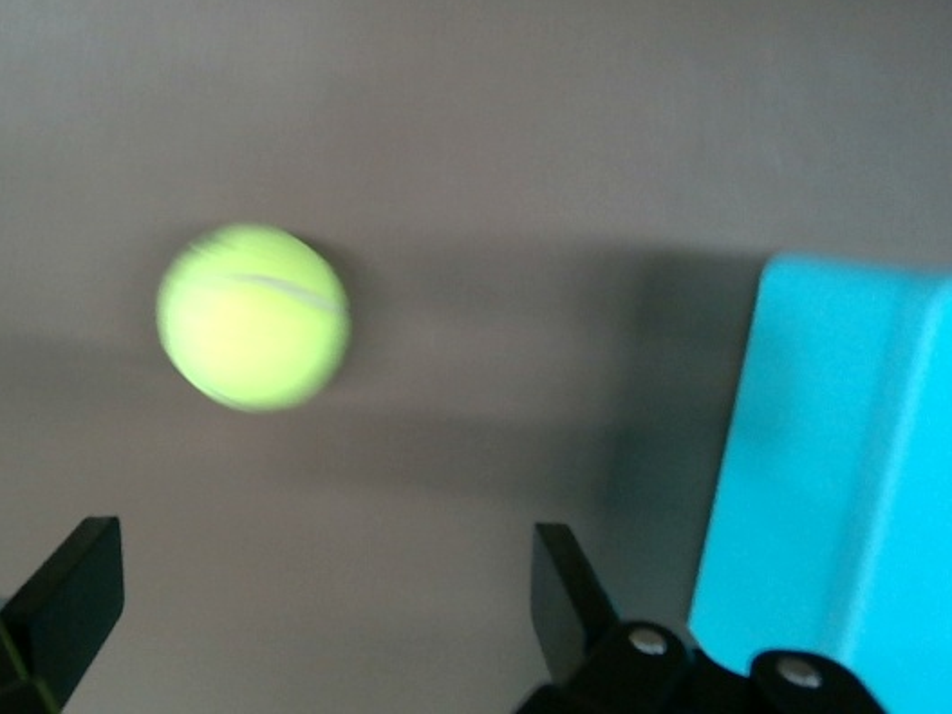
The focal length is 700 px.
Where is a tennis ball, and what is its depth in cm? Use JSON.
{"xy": [252, 306], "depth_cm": 25.2}
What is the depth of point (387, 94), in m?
0.280
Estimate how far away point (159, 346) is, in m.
0.295
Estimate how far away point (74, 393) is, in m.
0.298
